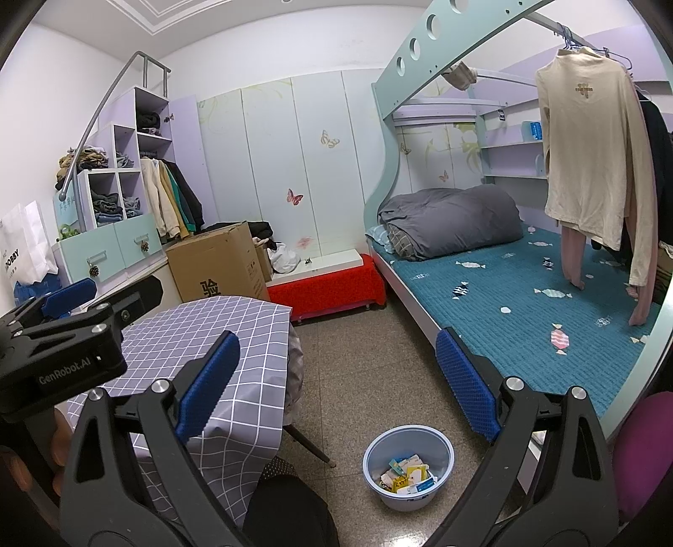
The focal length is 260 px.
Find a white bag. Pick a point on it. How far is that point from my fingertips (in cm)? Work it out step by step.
Where the fingertips would meet: pixel (340, 331), depth ~ 12.9 cm
White bag: pixel (284, 259), depth ~ 179.8 cm
Ahead = object depth - fingertip depth = 179.8 - 12.9 = 166.9 cm
Right of the fingertips ~ -38.2 cm
Down from the fingertips ~ -3.7 cm
Total distance = sqrt(ahead**2 + right**2 + down**2) = sqrt(166.9**2 + (-38.2)**2 + (-3.7)**2) = 171.3 cm
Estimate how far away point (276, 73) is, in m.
1.617
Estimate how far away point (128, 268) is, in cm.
99.7
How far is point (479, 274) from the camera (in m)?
1.106
